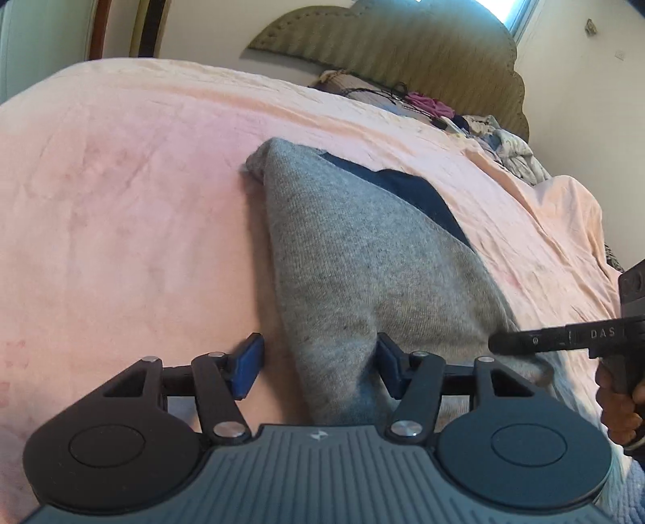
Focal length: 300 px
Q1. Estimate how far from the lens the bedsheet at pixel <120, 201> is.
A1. The distance between the lens and the bedsheet at pixel <120, 201> is 18.9cm.

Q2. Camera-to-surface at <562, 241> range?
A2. The surface at <562, 241> has a depth from the camera of 51.4cm.

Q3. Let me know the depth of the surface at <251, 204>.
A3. Along the camera's viewing axis, the surface at <251, 204> is 23.8cm out.

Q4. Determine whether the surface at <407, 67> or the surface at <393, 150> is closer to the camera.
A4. The nearer to the camera, of the surface at <407, 67> and the surface at <393, 150>, is the surface at <393, 150>.

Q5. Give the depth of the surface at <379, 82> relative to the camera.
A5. The distance between the lens and the surface at <379, 82> is 133.0cm.

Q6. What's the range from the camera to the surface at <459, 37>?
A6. The distance from the camera to the surface at <459, 37> is 115.6cm.

